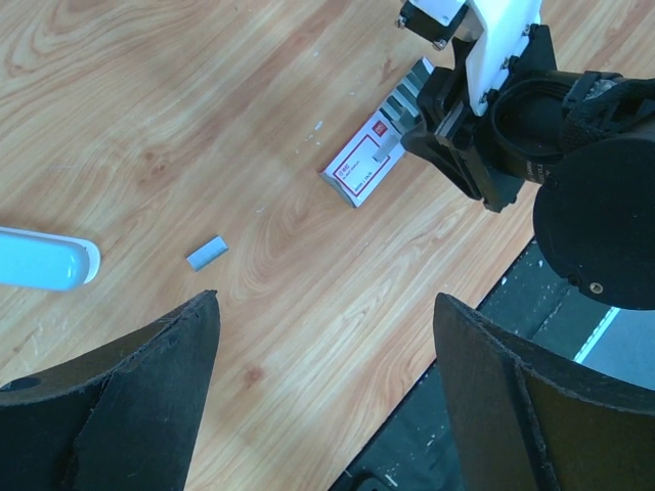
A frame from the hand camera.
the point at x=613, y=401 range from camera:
64 millimeters
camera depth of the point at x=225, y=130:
320 millimeters
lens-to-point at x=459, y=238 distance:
386 millimeters
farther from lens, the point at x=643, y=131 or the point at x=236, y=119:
the point at x=236, y=119
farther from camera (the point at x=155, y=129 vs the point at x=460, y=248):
the point at x=460, y=248
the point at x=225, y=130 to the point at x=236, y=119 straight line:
12 millimeters
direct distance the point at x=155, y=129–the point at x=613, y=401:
308 millimeters
